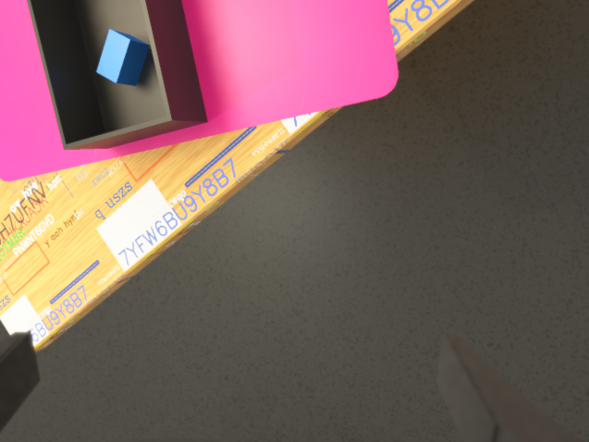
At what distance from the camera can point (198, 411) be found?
135.8cm

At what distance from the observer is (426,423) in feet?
3.697

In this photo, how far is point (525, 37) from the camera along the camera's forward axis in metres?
0.927

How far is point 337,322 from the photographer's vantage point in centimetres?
116.4

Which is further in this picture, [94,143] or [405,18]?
[94,143]

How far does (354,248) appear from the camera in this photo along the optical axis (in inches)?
43.99

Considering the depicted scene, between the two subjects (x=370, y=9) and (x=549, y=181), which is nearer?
(x=370, y=9)

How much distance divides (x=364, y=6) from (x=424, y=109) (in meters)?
0.721

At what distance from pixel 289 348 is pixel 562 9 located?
37.41 inches

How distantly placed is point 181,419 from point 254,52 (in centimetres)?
127.5

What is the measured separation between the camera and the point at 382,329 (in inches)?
44.35

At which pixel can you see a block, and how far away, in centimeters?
[122, 58], 37.8 centimeters

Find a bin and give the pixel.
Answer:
[106,101]

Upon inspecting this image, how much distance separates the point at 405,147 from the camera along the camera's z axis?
103.9 centimetres

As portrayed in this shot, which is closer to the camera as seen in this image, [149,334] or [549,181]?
[549,181]

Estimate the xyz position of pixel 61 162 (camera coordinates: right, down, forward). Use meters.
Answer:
(-0.222, -0.056, 0.453)

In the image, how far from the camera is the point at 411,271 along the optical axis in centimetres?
108.0

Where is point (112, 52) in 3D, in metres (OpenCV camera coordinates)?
(-0.146, -0.135, 0.380)

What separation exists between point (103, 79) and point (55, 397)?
57.91 inches
